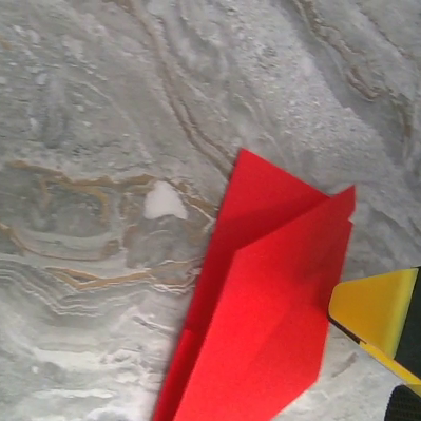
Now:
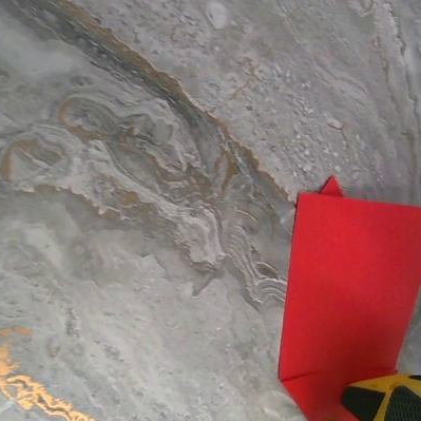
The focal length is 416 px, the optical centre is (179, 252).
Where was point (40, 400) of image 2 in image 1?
out of view
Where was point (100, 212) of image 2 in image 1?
out of view
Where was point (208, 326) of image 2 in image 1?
out of view
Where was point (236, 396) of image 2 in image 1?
out of view
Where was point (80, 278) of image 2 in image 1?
out of view
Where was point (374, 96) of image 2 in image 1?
out of view
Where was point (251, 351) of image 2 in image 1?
out of view
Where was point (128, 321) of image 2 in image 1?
out of view
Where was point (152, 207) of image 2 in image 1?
out of view
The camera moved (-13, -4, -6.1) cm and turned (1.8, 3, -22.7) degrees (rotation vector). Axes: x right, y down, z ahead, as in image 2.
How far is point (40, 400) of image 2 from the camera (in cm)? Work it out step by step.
In image 1: out of view, so can't triangulate
Depth ~ 15.2 cm
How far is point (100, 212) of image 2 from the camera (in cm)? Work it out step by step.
In image 1: out of view, so can't triangulate
Depth ~ 15.5 cm
